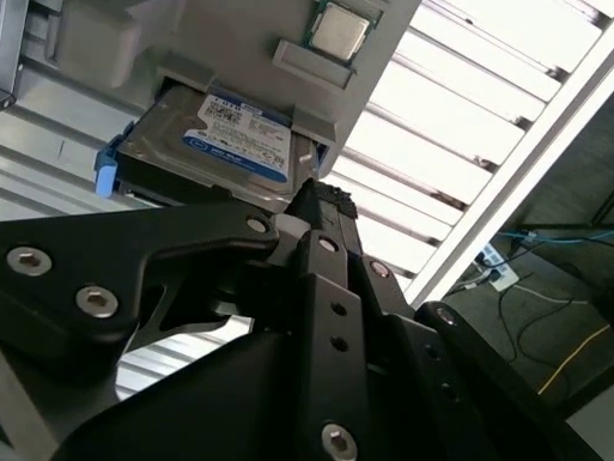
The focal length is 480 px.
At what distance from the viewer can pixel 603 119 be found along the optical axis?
1217 mm

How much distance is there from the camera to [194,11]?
0.316 m

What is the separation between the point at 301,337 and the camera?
0.273ft

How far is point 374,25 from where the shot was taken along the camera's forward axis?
312mm

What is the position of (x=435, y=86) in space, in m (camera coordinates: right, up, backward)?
(0.093, 0.105, -0.352)

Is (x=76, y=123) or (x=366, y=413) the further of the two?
(x=76, y=123)

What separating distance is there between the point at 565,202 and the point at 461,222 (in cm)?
110.0

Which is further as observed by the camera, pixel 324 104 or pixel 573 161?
pixel 573 161

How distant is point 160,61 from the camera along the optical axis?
12.20 inches

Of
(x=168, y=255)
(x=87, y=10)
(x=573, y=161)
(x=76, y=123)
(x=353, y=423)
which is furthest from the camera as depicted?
(x=573, y=161)

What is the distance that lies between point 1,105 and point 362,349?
0.354 meters

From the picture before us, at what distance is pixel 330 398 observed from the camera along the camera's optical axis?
7.0cm

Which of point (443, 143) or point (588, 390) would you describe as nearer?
point (443, 143)

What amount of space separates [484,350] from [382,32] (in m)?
0.266

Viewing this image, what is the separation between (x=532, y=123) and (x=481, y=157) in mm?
43

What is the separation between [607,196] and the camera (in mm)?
1327

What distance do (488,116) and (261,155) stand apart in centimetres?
19.3

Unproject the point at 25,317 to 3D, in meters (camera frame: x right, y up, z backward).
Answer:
(-0.039, -0.012, -0.065)

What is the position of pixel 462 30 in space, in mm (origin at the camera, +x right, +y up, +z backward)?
(107, 138, -332)

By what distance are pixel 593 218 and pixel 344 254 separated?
137.5 centimetres

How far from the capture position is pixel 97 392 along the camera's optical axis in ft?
0.228

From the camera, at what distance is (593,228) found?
4.080ft

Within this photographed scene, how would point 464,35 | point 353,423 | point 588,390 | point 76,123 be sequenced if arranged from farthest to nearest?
point 588,390 → point 76,123 → point 464,35 → point 353,423
